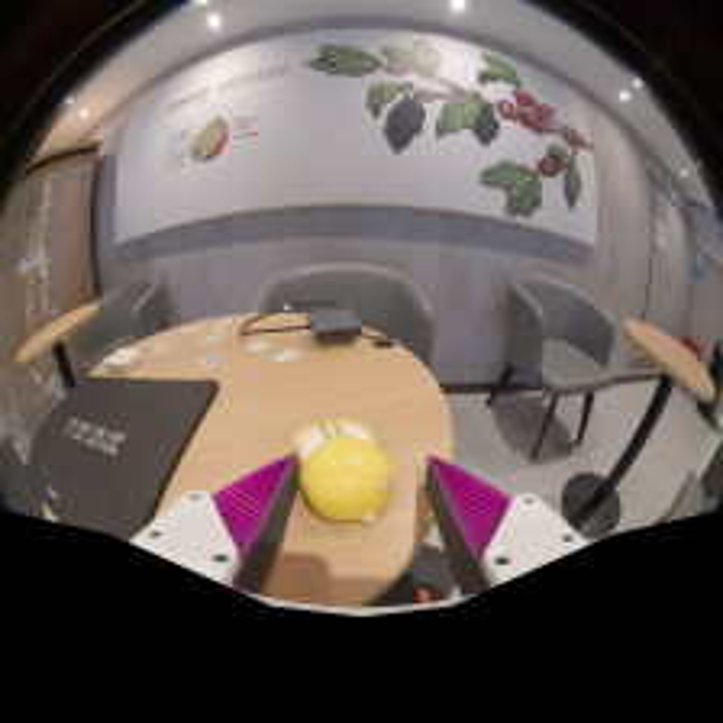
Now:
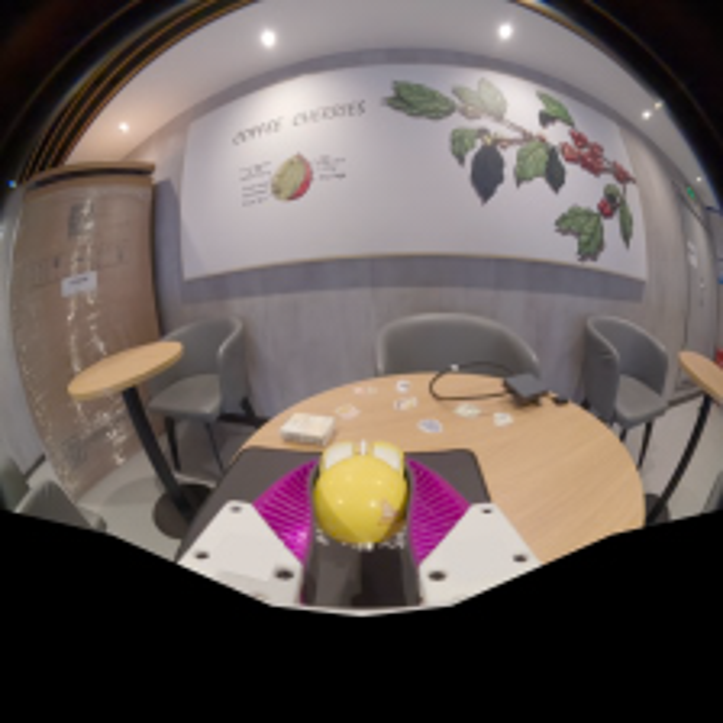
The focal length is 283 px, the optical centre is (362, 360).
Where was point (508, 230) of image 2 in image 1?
[422, 181]
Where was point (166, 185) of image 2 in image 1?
[108, 158]
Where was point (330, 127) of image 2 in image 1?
[252, 90]
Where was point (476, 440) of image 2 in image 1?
[236, 374]
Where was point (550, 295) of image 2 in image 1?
[470, 249]
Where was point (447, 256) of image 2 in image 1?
[353, 207]
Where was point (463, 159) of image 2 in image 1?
[378, 112]
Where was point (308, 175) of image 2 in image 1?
[224, 136]
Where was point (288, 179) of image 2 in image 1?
[206, 141]
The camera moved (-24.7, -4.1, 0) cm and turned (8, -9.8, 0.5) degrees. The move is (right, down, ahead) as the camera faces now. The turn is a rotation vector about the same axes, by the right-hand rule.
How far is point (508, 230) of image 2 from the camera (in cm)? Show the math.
Same point in image 1: (422, 181)
Lens distortion: too large to triangulate
Depth ≈ 112.6 cm
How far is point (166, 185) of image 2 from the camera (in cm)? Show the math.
Same point in image 1: (108, 158)
Lens distortion: too large to triangulate
Depth ≈ 124.4 cm
